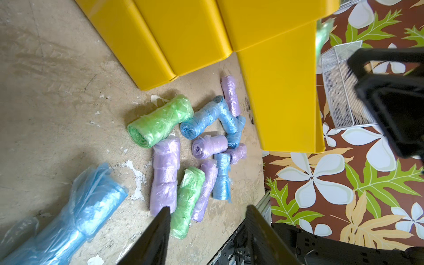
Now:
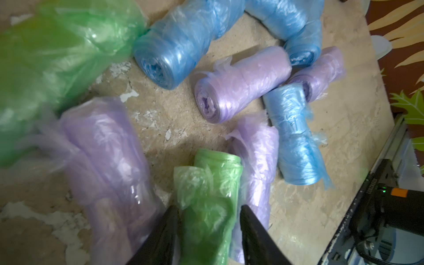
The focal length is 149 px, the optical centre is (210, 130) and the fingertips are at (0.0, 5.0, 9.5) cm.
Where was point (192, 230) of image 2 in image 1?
[183, 196]
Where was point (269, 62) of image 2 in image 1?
[221, 142]
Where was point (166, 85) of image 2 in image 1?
[188, 137]
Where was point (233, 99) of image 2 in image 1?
[208, 151]
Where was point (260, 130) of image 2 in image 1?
[213, 167]
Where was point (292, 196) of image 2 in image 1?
[213, 208]
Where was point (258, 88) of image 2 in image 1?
[215, 151]
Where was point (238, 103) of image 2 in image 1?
[209, 153]
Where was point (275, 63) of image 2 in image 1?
[223, 143]
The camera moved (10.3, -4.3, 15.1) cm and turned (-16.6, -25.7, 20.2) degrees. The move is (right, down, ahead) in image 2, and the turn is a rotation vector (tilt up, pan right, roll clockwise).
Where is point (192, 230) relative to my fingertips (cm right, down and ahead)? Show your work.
In image 1: (183, 196)
Lens distortion: small
With the camera's turn undone = (183, 196) rotated by (16.6, 25.7, -20.2) degrees = (266, 144)
Parallax in y = 144 - 230 = -86 px
Pixels from centre = 144 - 130 = 14 px
Depth = (focal length * move down - pixels from centre * move ahead) / parallax = (149 * (-4.3) - 14 * 15.1) / (-86) = (-640.7 - 211.4) / (-86) = -852.1 / (-86) = 9.9 cm
Right of the camera: about -1.2 cm
Down from the camera: about 6.2 cm
From the fingertips = (right, down, depth) - fingertips = (-1.2, 6.2, 9.9) - (0.0, 5.0, 9.5) = (-1.2, 1.2, 0.4) cm
Would closing now pinch that exact spot? maybe
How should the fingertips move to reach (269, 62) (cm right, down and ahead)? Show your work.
In image 1: (221, 142)
Lens distortion: small, but non-square pixels can throw off triangulation
Depth by eye: about 13.9 cm
Right of the camera: about 5.5 cm
Down from the camera: about -5.9 cm
From the fingertips = (right, down, depth) - fingertips = (5.5, -5.9, 13.9) - (0.0, 5.0, 9.5) = (5.5, -10.9, 4.4) cm
Would closing now pinch that exact spot? no
